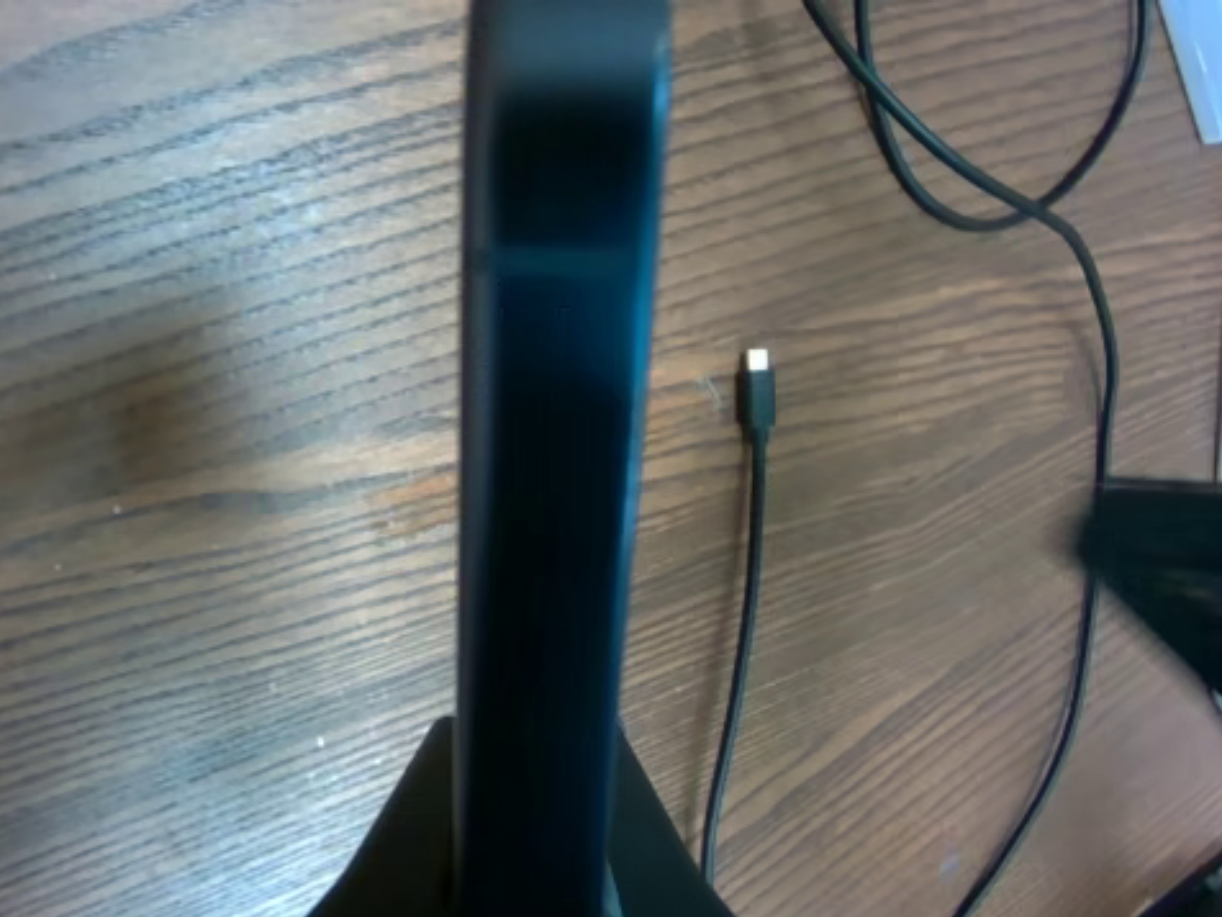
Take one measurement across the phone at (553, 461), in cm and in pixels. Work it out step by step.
True size: about 1.0 cm
Edges: (461, 459), (638, 464)
Size in the image = sqrt((638 - 461)^2 + (464 - 459)^2) = 177 px
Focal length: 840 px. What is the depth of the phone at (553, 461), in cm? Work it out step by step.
Distance from the camera = focal length * true size / size in the image = 840 * 1.0 / 177 = 4.7 cm
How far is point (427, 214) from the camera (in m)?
0.238
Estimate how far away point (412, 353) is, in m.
0.240
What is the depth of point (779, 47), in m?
0.286
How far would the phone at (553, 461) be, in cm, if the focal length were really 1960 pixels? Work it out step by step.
Distance from the camera = focal length * true size / size in the image = 1960 * 1.0 / 177 = 11.1 cm
